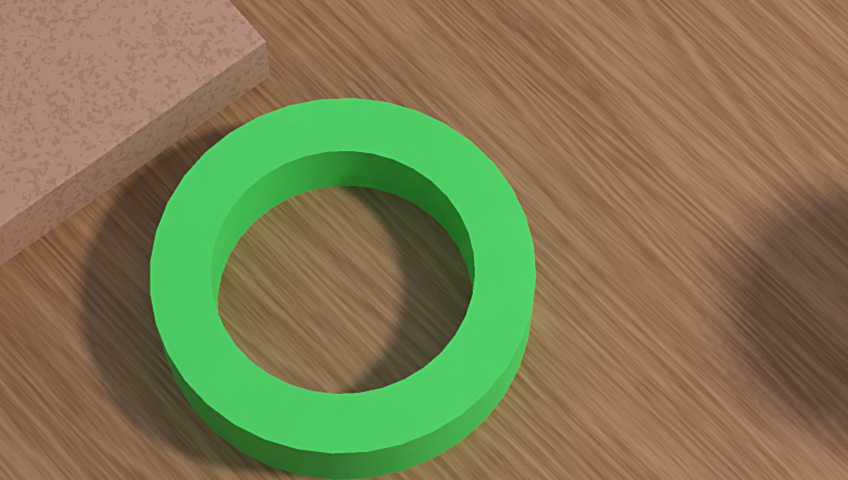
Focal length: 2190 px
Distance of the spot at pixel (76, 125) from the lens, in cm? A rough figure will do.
65 centimeters or so.
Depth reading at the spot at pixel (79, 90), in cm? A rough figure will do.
Looks like 65 centimeters.
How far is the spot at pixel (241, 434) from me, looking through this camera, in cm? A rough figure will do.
About 62 centimeters.
